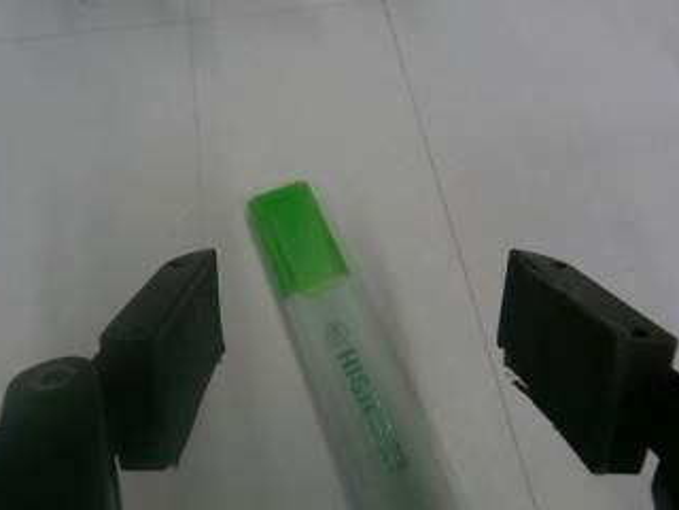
[request] the depth at the green cap, in metres? No need to be exact. Reply in plain English.
[reply] The distance between the camera and the green cap comes out to 0.15 m.
[request] the green cap how wide
Measure in metres. No need to be exact. Reply in plain English.
[reply] The physical width of the green cap comes out to 0.02 m.
